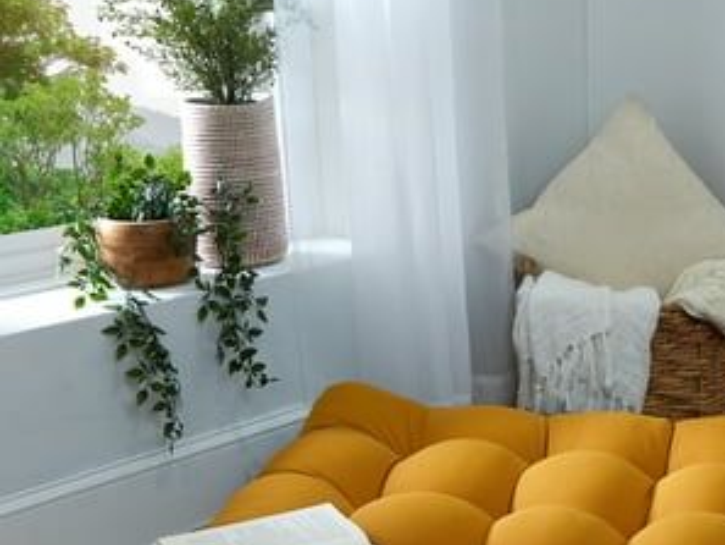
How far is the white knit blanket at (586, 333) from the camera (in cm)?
302.1
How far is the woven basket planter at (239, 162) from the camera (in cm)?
286.9
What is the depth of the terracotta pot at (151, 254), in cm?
274.8
